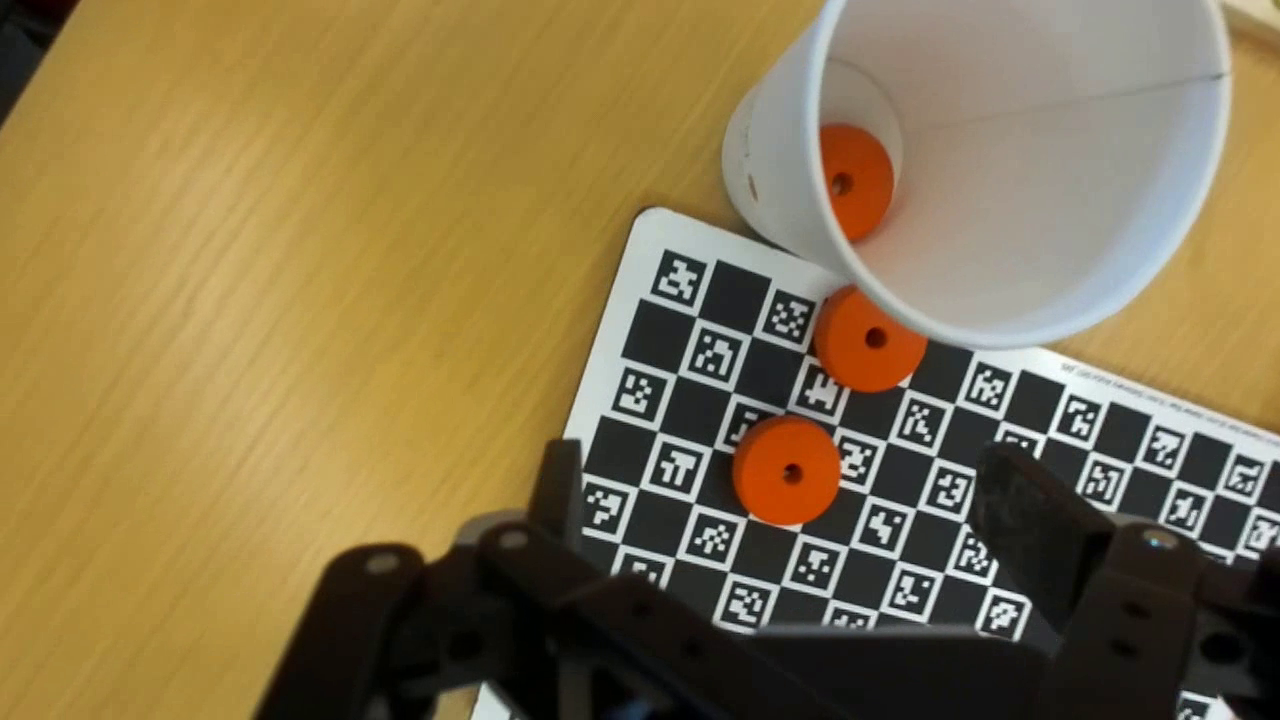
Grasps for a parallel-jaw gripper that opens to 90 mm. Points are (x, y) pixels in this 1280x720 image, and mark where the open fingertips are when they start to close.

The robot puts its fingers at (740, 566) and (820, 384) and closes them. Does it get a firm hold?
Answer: No

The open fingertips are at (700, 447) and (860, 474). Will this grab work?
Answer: Yes

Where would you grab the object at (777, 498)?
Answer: [[694, 466], [863, 466]]

